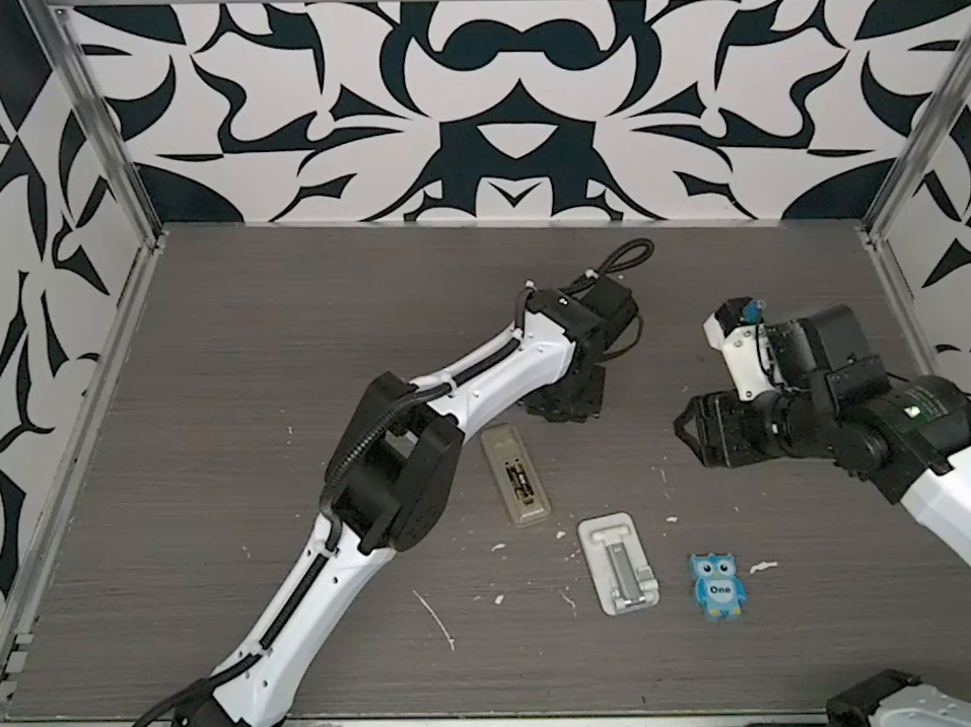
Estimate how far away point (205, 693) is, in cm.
65.7
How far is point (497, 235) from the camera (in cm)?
125.0
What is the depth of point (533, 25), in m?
1.019
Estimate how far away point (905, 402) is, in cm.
52.5
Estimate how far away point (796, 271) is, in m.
1.226
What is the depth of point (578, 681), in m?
0.810
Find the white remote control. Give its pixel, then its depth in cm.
(526, 497), 91.9 cm
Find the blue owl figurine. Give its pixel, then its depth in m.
(717, 588), 0.849 m
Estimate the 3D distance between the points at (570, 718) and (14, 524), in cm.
68.9
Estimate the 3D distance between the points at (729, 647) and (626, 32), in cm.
76.6
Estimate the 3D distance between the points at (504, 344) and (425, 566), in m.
0.328
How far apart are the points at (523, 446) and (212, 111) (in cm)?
65.2
